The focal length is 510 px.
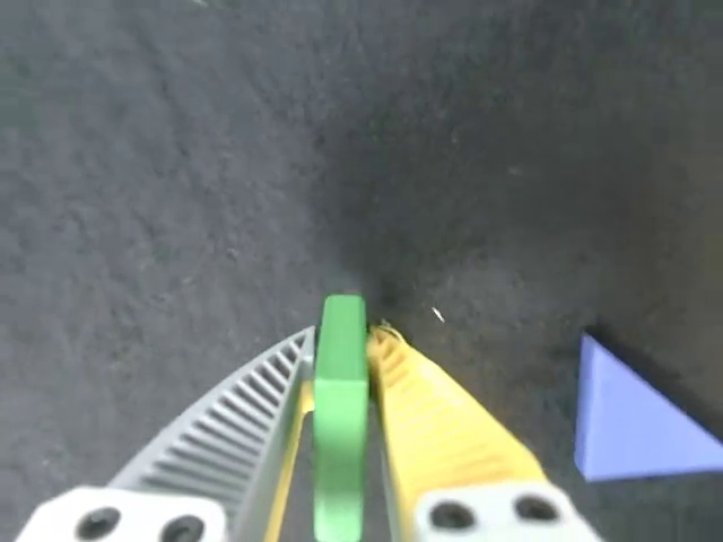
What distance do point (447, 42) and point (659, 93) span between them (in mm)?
50

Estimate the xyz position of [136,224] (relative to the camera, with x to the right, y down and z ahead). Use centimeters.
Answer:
(-5.4, -1.0, 13.1)

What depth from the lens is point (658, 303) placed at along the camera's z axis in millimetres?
138

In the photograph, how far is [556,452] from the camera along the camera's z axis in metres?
0.160

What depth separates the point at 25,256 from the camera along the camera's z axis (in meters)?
0.136

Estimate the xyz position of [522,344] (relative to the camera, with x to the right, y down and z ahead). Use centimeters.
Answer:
(4.8, 2.2, 14.4)

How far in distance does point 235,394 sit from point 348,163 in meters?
0.060

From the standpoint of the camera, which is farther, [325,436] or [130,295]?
[130,295]

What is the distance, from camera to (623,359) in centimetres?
14.5

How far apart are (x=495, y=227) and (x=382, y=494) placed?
95 mm

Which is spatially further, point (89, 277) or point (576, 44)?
point (89, 277)

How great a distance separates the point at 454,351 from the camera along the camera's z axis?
145mm

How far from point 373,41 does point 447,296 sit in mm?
66

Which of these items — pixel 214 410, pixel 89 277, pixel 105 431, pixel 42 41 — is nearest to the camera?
pixel 214 410

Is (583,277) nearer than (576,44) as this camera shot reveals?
No

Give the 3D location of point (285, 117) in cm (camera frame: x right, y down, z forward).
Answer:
(-1.5, -3.4, 12.0)

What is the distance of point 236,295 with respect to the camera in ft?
0.454

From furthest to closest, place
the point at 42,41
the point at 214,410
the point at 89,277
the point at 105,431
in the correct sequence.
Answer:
the point at 105,431
the point at 89,277
the point at 42,41
the point at 214,410

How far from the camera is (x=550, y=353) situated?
145mm

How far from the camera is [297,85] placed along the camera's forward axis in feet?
0.386

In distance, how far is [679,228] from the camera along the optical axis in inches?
5.10

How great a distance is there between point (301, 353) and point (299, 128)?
0.172ft

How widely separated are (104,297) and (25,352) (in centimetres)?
3.2
